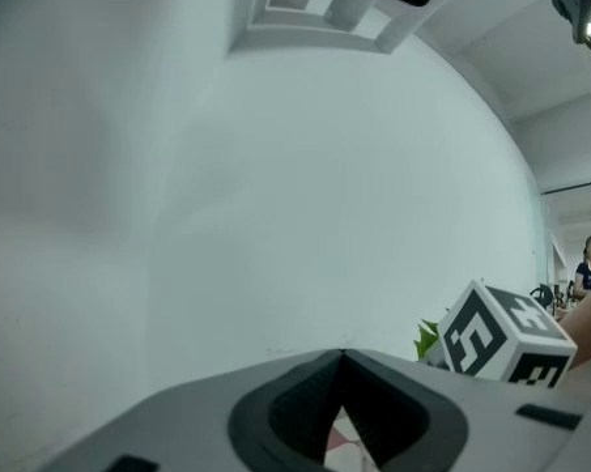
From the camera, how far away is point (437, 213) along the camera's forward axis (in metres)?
0.54

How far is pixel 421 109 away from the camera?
0.65 m

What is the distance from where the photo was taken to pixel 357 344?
1.302ft

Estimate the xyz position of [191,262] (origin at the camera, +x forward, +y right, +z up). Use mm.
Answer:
(361, -196, -46)

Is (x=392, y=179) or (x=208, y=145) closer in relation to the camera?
(x=208, y=145)

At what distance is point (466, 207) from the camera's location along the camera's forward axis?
0.59m

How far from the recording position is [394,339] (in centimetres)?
41.8

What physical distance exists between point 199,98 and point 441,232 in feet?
2.56

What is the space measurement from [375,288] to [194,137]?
1.790 feet

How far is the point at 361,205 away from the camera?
0.48m

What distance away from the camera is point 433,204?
1.785 ft

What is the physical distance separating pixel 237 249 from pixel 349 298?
26.4 centimetres

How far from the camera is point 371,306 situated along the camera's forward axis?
427 millimetres

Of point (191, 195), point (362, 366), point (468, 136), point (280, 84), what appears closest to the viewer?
point (362, 366)

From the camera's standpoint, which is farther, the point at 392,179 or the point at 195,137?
the point at 392,179

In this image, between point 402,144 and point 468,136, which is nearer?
point 402,144

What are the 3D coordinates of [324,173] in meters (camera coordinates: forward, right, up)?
(0.472, 0.068, 0.154)

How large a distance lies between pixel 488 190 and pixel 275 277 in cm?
103.4

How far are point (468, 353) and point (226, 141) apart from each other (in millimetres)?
526

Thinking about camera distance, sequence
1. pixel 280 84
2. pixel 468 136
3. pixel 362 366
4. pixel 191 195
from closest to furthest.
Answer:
pixel 362 366 < pixel 191 195 < pixel 280 84 < pixel 468 136

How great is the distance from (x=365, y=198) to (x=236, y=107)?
0.40 metres

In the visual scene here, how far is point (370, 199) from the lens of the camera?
488mm

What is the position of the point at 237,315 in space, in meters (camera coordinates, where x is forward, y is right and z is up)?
(0.358, -0.114, -0.148)
